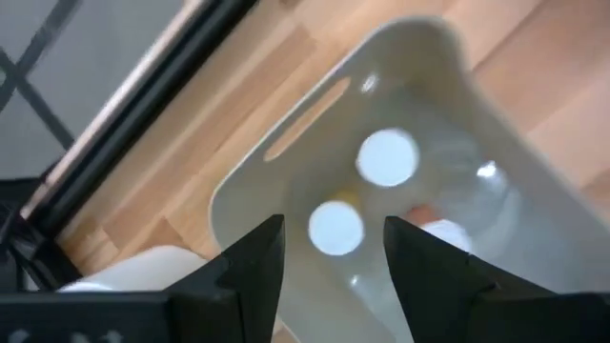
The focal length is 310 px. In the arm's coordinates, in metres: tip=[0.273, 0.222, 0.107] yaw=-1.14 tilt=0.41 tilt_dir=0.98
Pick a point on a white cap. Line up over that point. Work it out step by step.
White cap: at (335, 220)
Going straight down, the gripper lands at: (348, 212)
Offset right in the picture: about -0.006 m
Offset up in the picture: about -0.004 m
Picture right, in the arm's axes = (cos(yaw), sin(yaw)) = (cos(-1.14), sin(-1.14)) = (0.418, -0.909)
Picture up, in the arm's axes = (-sin(yaw), cos(yaw)) = (0.909, 0.418)
Move = offset right * picture right + offset up * picture up = -0.006 * (0.418, -0.909) + (-0.004) * (0.909, 0.418) = (-0.006, 0.004) m
New position = tip + move = (0.273, 0.222) + (-0.006, 0.004) = (0.267, 0.226) m
Distance to move = sqrt((-0.006)^2 + 0.004^2) = 0.007 m
Already lined up (within 0.02 m)? 0.007 < 0.02, so yes
